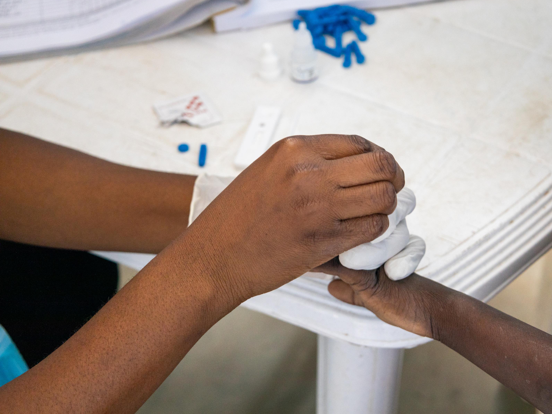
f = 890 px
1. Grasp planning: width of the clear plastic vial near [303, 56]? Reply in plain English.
The estimated width of the clear plastic vial near [303, 56] is 0.024 metres.
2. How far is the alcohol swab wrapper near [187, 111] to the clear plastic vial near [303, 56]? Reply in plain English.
The Euclidean distance from the alcohol swab wrapper near [187, 111] to the clear plastic vial near [303, 56] measures 0.120 metres.
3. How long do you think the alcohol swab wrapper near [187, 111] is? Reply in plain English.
The real-world length of the alcohol swab wrapper near [187, 111] comes to approximately 0.061 metres.
